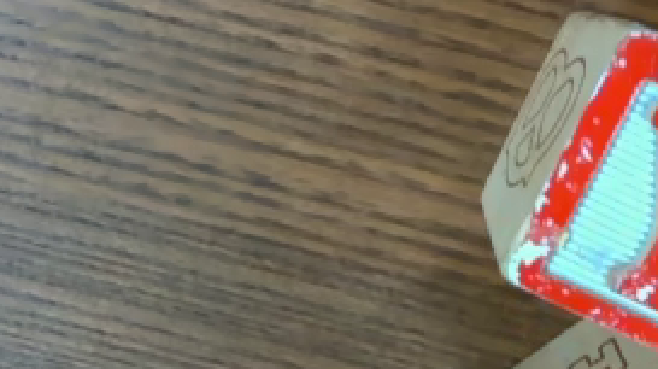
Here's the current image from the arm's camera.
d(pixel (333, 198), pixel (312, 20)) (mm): 25
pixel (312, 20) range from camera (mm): 107
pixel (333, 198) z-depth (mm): 114
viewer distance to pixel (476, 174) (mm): 110
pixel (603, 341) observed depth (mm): 104
